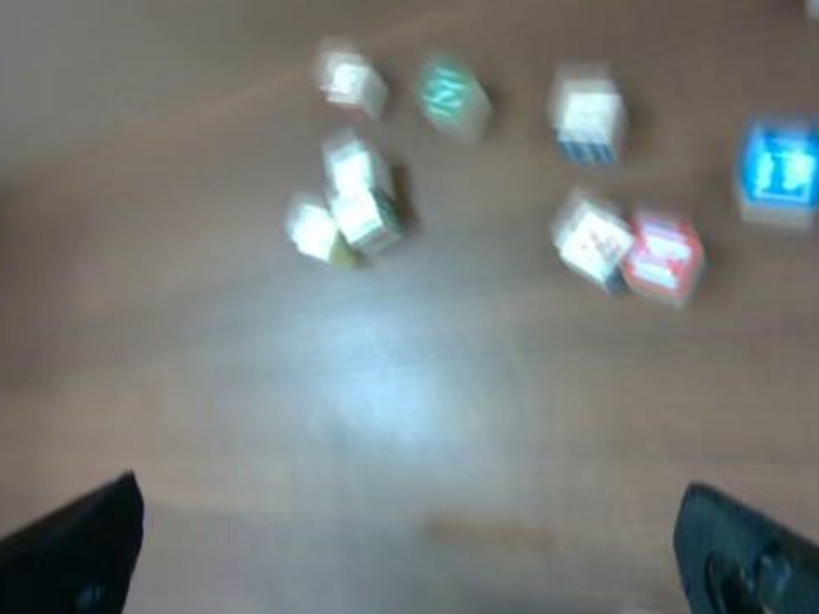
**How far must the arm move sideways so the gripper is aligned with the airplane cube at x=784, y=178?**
right 181 millimetres

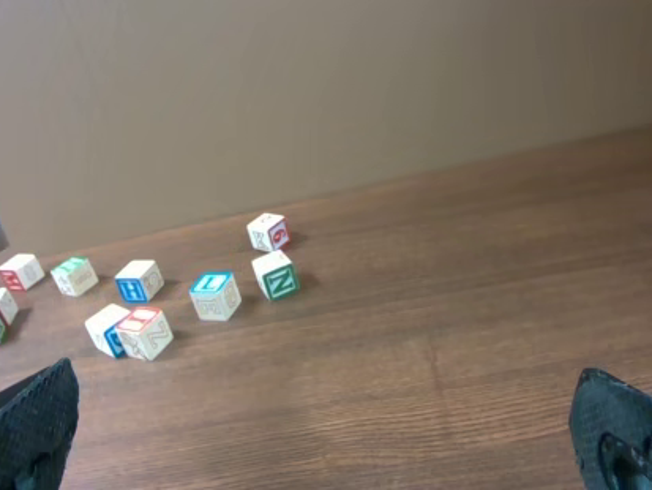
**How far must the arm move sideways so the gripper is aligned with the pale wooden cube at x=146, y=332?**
left 146 millimetres

